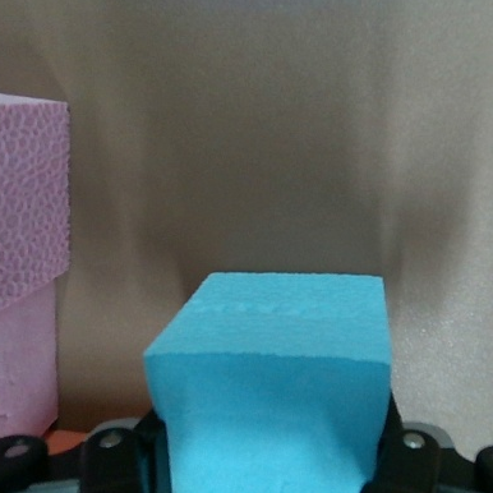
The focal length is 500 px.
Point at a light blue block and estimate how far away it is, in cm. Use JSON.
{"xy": [268, 369], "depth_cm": 11.5}
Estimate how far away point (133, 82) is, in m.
0.16
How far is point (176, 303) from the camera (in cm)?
17.7
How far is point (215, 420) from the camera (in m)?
0.12
